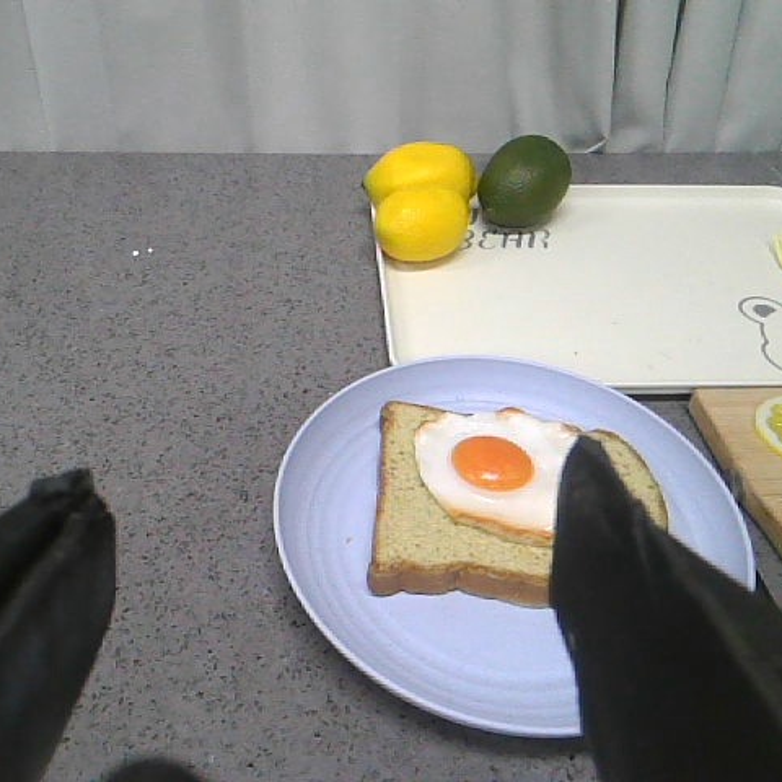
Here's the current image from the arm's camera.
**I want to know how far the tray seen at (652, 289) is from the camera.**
About 0.587 m

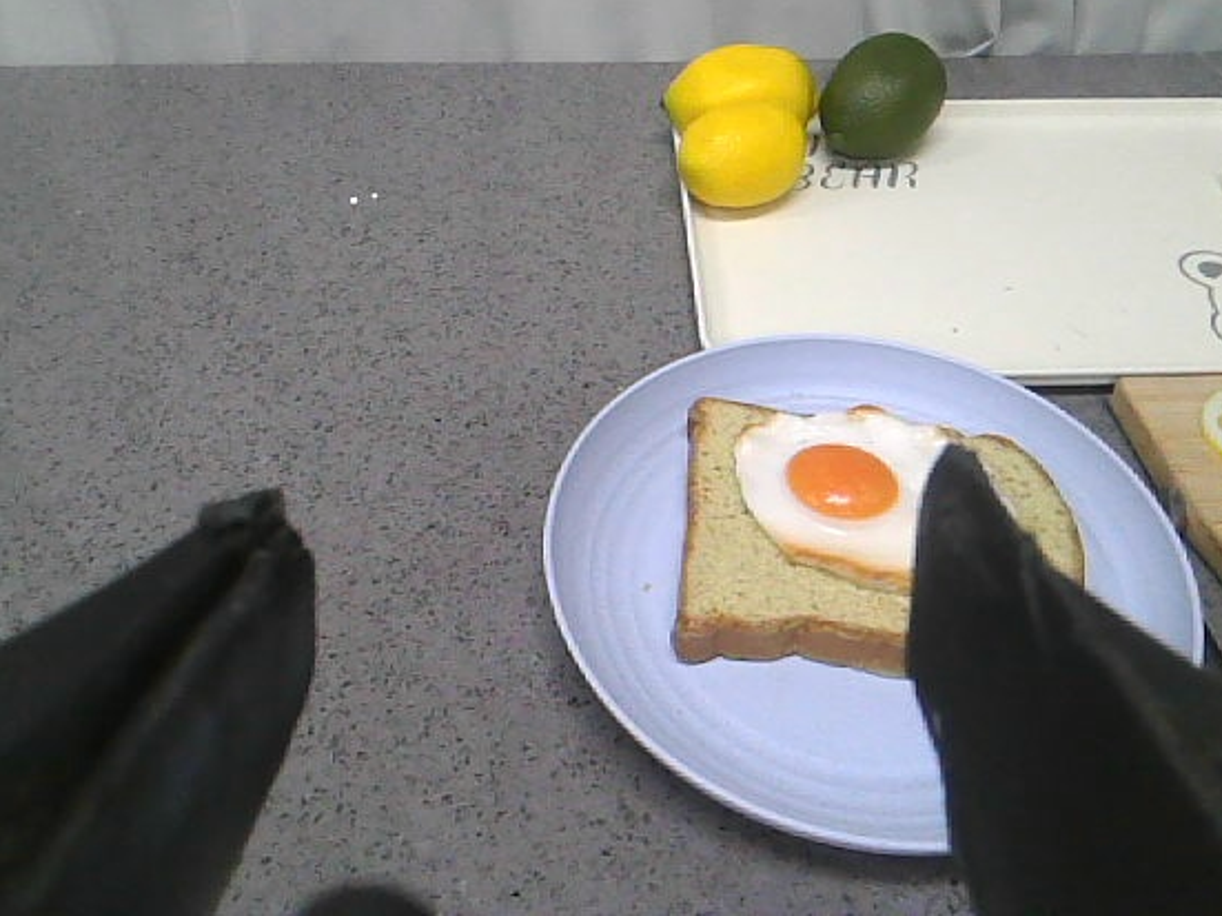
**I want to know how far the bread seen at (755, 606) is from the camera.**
About 0.370 m

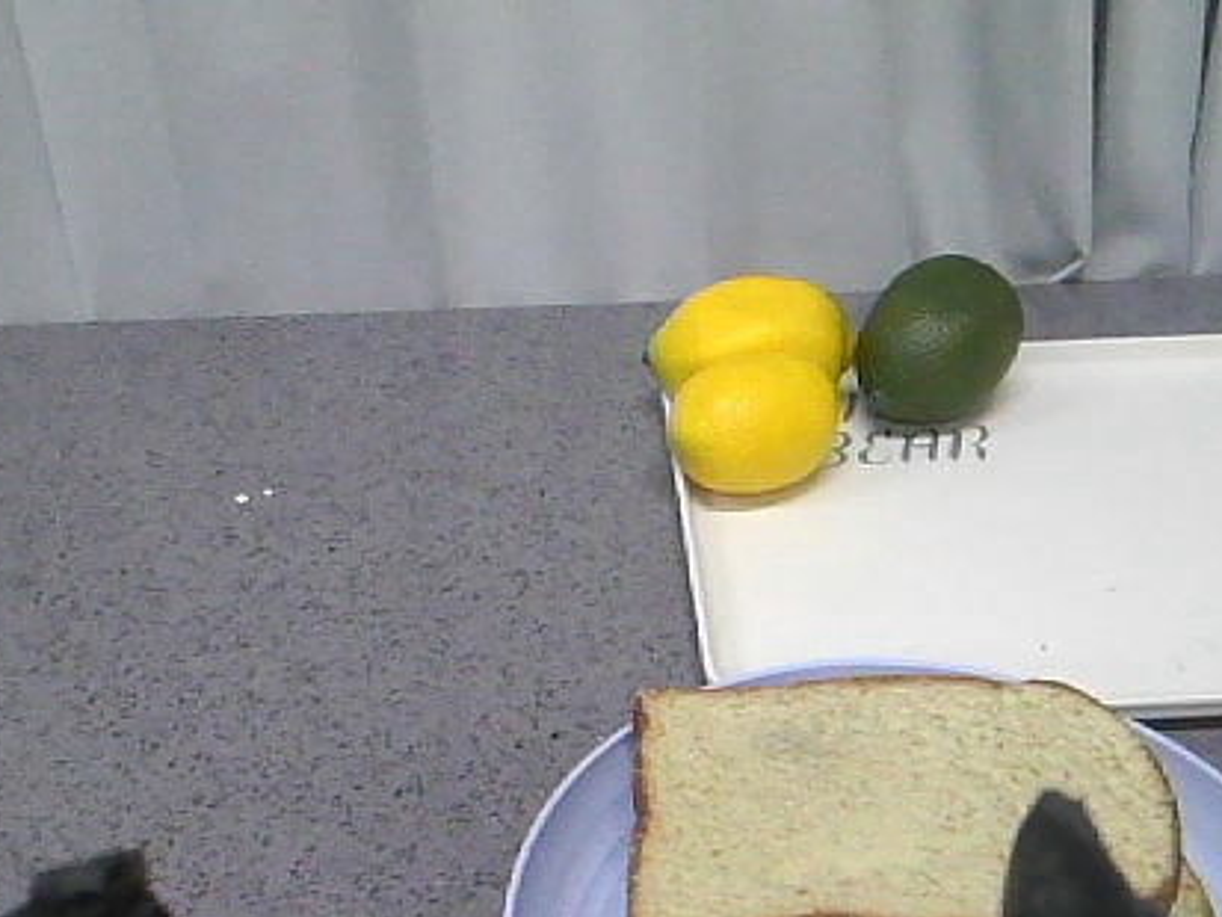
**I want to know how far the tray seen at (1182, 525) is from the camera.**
About 0.586 m

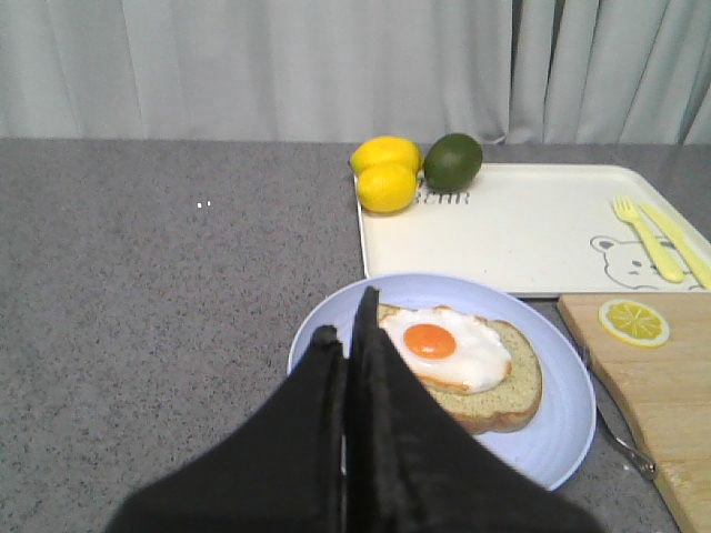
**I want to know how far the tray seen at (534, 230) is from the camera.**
About 0.618 m

